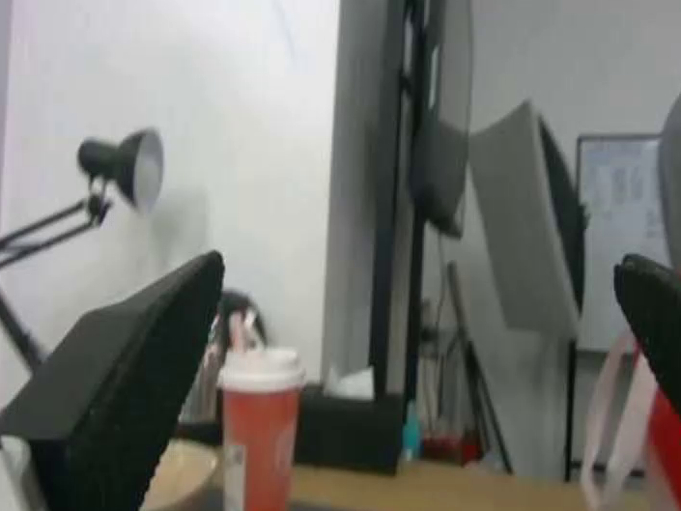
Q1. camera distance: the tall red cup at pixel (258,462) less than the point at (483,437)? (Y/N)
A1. Y

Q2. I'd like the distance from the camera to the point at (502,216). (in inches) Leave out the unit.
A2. 74.0

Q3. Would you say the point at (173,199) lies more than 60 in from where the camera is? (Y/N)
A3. N

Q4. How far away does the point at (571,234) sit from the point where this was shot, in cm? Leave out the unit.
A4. 171.7

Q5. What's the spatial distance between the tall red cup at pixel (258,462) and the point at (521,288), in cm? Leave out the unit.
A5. 163.8

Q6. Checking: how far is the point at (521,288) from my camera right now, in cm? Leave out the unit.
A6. 187.8

